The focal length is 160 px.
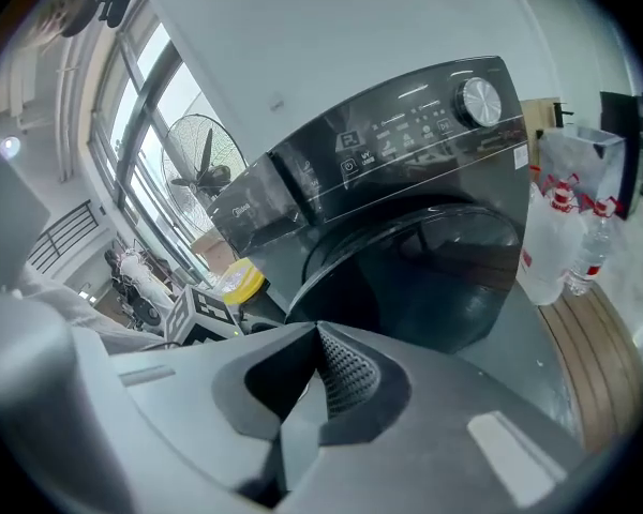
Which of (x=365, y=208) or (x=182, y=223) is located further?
(x=182, y=223)

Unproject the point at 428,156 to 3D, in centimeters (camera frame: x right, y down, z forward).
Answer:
(13.8, -12.7, 16.5)

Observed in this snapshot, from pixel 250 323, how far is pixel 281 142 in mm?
274

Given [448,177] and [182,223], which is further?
[182,223]

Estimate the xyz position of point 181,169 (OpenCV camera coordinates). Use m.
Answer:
(-0.870, -0.527, 0.731)

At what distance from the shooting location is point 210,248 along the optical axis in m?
1.266

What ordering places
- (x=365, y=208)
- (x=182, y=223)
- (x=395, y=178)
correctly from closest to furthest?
1. (x=395, y=178)
2. (x=365, y=208)
3. (x=182, y=223)

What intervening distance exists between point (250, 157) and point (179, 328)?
111.9cm

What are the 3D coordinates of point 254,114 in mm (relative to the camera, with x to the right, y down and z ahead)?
(-409, -865, 733)

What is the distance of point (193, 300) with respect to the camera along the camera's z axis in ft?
0.489

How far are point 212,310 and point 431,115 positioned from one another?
0.351m

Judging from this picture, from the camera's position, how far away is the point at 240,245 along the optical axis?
32.3 centimetres

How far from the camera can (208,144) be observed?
59.1 centimetres

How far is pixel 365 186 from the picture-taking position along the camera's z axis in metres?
0.208

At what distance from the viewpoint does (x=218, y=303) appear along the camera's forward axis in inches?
7.44

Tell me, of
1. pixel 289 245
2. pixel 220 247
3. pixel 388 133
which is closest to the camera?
pixel 388 133

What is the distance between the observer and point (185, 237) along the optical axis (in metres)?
1.977

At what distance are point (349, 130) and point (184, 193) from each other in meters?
1.367

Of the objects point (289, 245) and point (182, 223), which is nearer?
point (289, 245)

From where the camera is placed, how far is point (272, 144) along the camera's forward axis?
0.842 m

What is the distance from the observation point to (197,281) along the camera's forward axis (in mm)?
2703

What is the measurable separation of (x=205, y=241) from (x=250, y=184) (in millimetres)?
1304

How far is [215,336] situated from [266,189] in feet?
0.674
